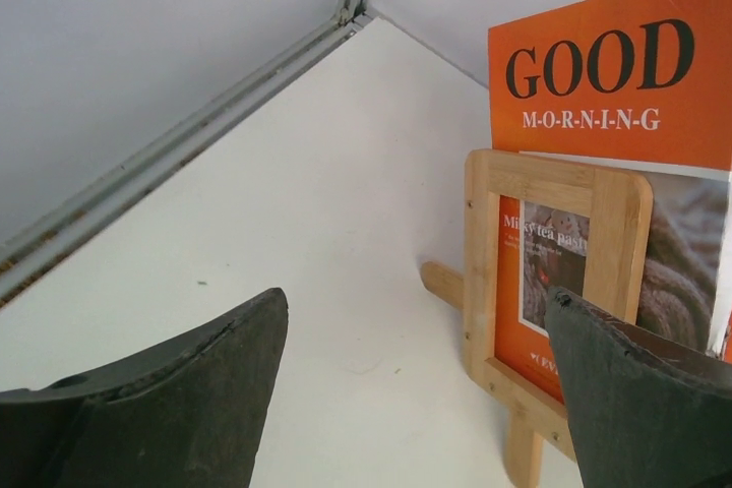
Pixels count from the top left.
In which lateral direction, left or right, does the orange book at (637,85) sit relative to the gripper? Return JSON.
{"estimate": "right"}
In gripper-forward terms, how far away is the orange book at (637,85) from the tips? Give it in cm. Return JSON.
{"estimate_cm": 12.0}
